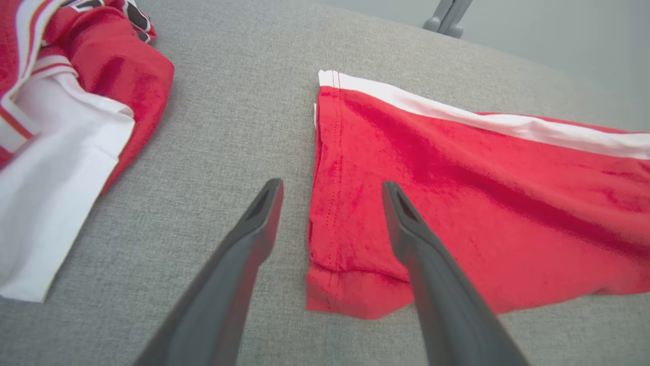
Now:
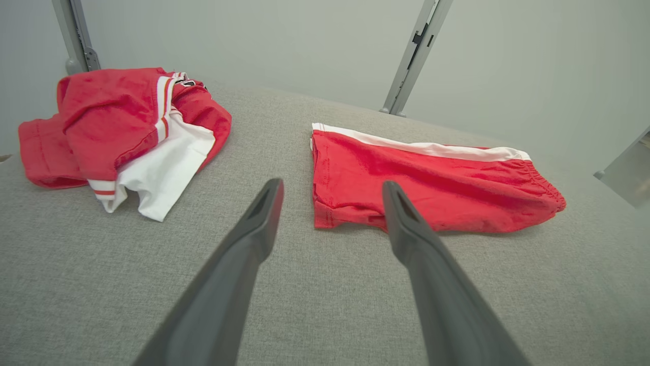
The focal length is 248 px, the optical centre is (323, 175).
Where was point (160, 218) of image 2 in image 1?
[38, 298]
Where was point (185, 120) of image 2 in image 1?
[82, 84]
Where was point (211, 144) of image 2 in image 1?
[128, 132]
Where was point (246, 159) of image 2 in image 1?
[196, 153]
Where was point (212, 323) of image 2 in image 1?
on the gripper
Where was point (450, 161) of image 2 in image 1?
[556, 154]
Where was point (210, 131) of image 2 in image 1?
[122, 107]
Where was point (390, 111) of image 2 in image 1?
[442, 22]
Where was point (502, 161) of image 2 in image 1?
[642, 161]
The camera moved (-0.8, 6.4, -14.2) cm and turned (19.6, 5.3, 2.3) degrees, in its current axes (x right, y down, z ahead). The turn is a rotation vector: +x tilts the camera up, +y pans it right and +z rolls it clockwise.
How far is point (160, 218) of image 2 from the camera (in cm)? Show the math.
Same point in image 1: (38, 298)
Lens distortion: too large to triangulate
Estimated depth ~ 21.4 cm
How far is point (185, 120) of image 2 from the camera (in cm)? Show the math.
Same point in image 1: (82, 84)
Lens distortion: too large to triangulate
Estimated depth ~ 28.8 cm
